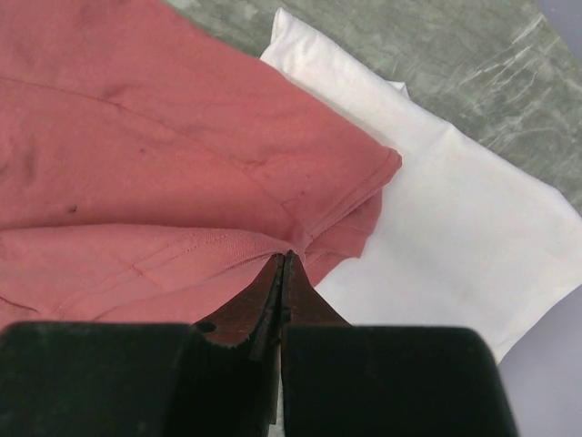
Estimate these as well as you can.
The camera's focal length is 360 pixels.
the spot at <133, 55> range from camera	19.9 centimeters
depth reading for the spot at <536, 232>	27.6 centimeters
measured depth of the spot at <352, 45>	23.3 centimeters
deeper object, the spot at <62, 234> vs the spot at <405, 297>	the spot at <405, 297>
